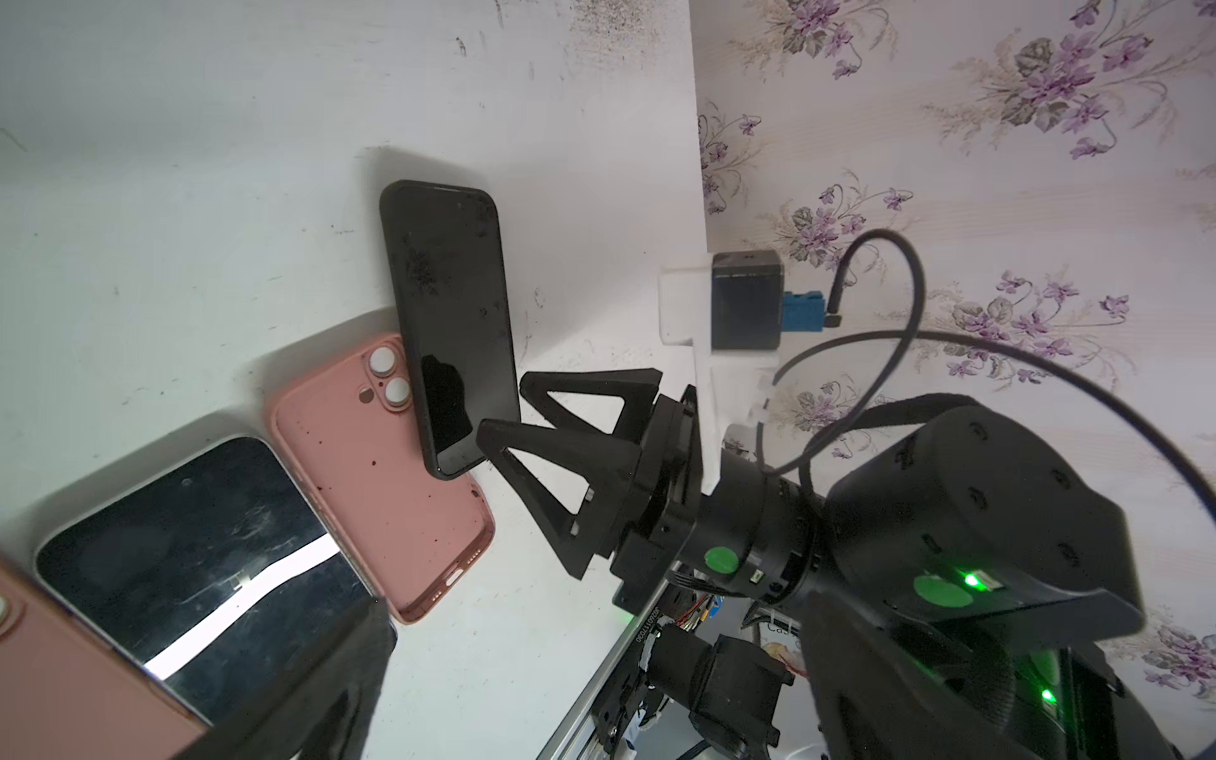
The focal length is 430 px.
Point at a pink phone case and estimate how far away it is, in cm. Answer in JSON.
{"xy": [411, 524], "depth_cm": 25.2}
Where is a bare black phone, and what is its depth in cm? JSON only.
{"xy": [441, 220], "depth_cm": 24.0}
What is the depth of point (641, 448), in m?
0.19
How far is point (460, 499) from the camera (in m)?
0.28
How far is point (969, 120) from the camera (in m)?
0.41
